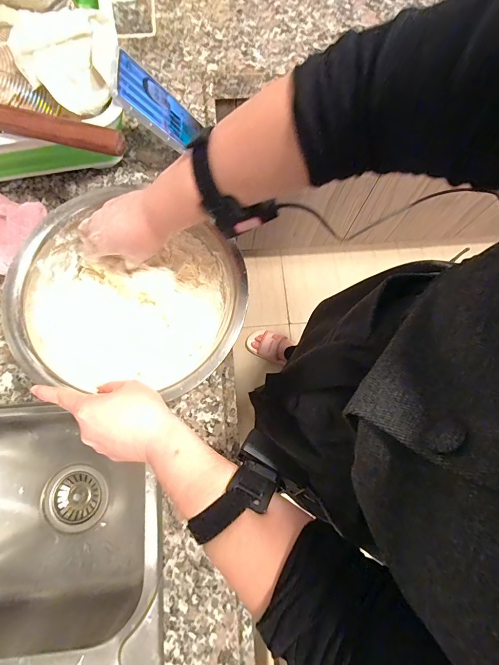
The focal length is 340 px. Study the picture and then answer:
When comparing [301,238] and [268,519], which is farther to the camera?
[301,238]

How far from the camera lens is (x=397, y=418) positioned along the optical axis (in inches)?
7.67

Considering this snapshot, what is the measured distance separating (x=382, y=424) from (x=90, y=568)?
1.926 feet

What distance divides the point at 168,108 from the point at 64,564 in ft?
2.388

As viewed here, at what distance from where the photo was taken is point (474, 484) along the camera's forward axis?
0.510ft

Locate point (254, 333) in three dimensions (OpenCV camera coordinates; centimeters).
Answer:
(2.0, 0.2, 131.3)

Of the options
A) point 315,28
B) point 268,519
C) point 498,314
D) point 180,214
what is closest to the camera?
point 498,314

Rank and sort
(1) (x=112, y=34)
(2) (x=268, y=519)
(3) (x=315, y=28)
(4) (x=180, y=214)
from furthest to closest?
(3) (x=315, y=28) → (1) (x=112, y=34) → (4) (x=180, y=214) → (2) (x=268, y=519)

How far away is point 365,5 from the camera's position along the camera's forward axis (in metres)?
0.663

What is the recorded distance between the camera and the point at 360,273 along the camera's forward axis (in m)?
1.454

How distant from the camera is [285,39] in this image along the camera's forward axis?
64.0 cm

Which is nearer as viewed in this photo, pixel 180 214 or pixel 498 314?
pixel 498 314

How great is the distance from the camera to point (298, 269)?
1.424 m

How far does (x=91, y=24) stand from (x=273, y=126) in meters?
0.361

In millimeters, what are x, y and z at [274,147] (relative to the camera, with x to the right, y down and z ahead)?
(19, -138, 254)

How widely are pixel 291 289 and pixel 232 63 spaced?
868 mm

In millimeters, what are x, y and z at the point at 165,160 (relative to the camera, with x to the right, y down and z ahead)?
(-137, -282, 556)

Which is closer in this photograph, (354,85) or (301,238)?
(354,85)

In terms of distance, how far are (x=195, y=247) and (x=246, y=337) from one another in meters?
0.861

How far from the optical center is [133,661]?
0.405 meters

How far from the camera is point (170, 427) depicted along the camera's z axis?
307 mm

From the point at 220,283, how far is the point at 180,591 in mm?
374

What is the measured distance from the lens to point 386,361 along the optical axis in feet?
0.731
